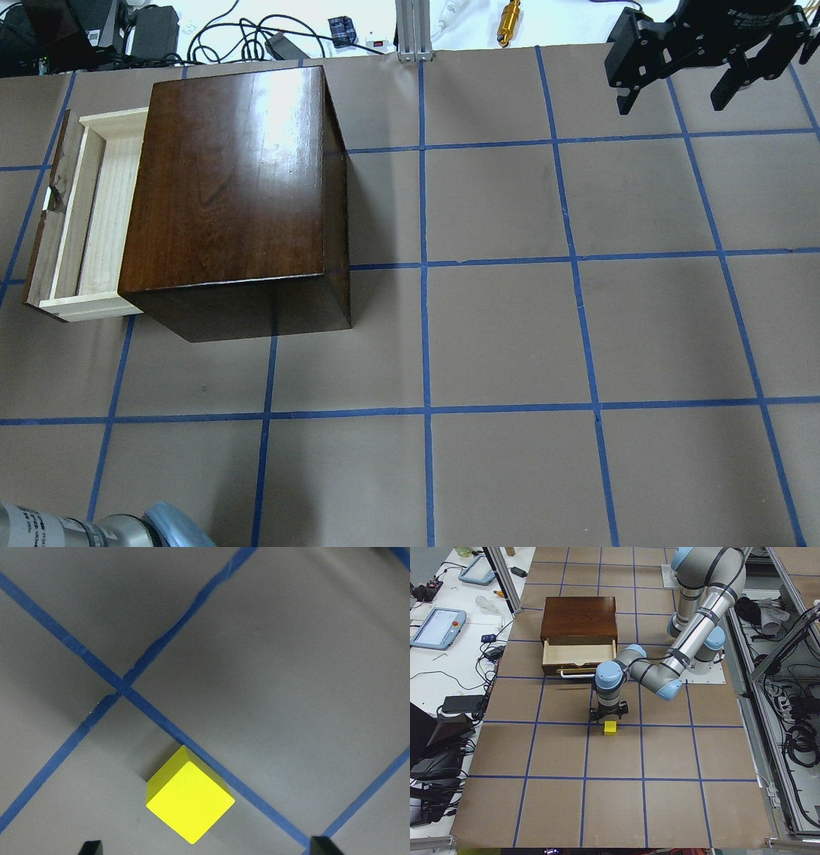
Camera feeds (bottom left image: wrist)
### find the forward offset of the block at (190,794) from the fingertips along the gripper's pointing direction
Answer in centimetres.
9.1

